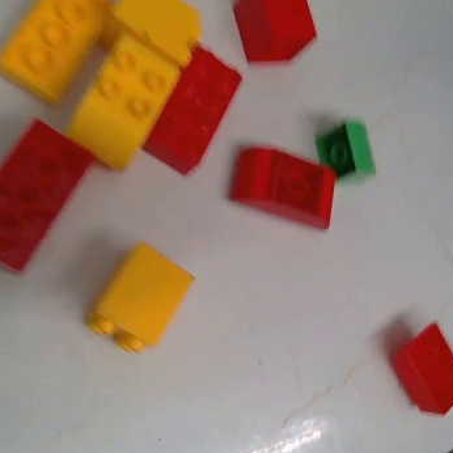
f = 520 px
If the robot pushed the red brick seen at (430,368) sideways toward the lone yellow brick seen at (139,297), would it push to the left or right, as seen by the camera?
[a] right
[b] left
b

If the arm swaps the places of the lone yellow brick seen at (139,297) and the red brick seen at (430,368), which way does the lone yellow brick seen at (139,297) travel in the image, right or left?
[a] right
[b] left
a

